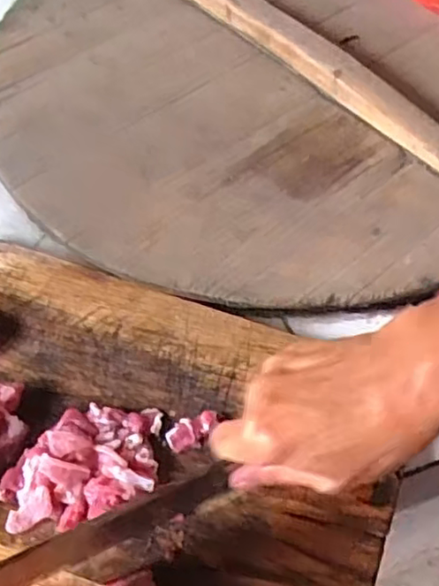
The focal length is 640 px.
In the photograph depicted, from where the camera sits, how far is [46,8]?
0.682 meters

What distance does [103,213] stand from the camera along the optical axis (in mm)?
518

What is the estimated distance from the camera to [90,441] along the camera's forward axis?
0.410 meters

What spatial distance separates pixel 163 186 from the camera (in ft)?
1.747

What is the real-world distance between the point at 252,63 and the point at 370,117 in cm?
13.8

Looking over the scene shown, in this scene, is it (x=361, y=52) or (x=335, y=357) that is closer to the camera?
(x=335, y=357)

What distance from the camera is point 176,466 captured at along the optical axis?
1.365 ft

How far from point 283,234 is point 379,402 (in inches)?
9.77

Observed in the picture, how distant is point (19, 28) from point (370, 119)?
1.249 feet

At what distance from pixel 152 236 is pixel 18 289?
0.370 feet

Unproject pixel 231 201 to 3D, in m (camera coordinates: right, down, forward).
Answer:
(0.010, -0.075, 0.525)

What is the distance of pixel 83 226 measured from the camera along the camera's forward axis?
1.672 feet

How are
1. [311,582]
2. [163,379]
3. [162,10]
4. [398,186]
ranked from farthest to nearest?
[162,10] → [398,186] → [163,379] → [311,582]

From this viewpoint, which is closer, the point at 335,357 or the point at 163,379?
the point at 335,357

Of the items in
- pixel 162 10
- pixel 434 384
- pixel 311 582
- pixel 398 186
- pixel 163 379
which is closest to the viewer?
pixel 434 384

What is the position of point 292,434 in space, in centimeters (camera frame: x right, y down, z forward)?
(3.2, 6.2, 28.4)

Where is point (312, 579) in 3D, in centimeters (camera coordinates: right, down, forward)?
(5.4, 16.7, 38.0)

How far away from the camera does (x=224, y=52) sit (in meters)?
0.648

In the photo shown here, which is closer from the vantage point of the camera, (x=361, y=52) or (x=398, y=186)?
(x=398, y=186)

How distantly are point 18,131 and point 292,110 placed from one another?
9.85 inches

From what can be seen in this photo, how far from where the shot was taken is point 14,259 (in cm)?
51.0

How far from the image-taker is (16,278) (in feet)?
1.638

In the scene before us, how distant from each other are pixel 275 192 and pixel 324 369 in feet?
0.869
